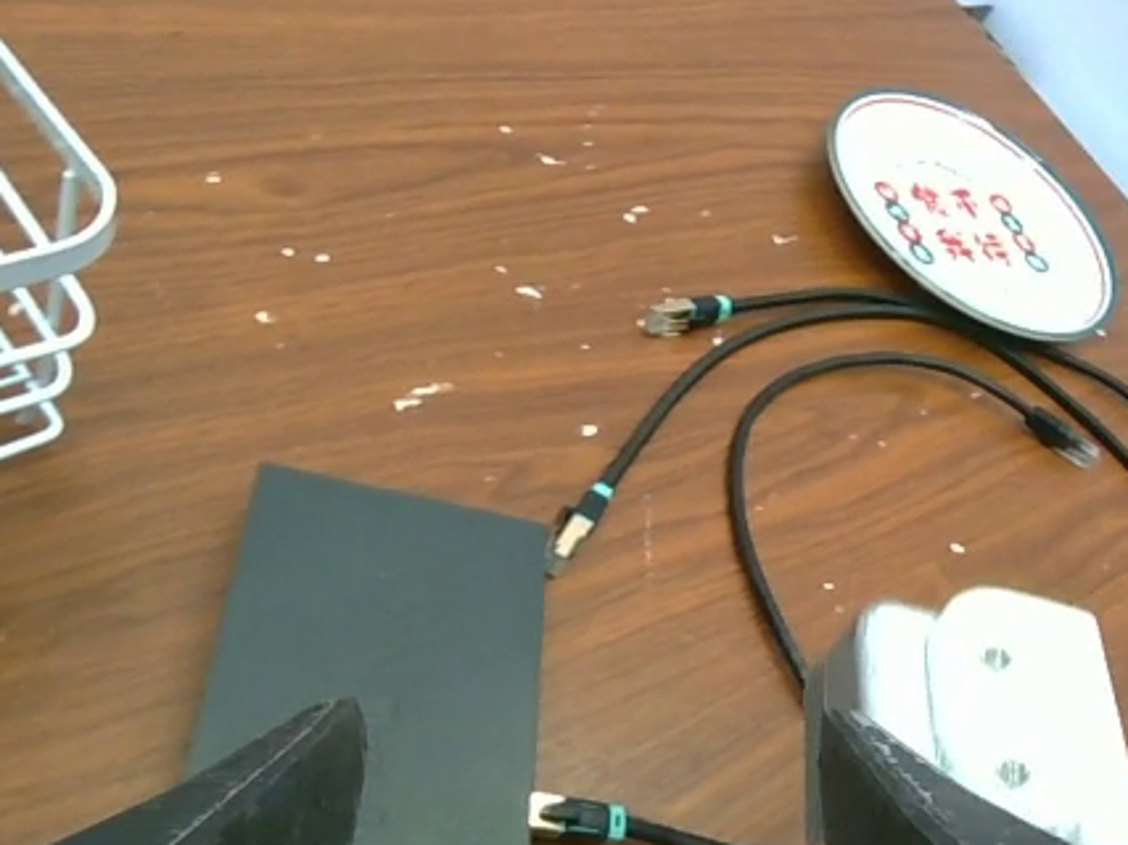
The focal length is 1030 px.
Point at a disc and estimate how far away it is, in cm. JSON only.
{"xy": [941, 188], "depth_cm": 63.0}
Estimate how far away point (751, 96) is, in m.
0.61
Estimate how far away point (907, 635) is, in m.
0.16
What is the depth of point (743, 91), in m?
0.61
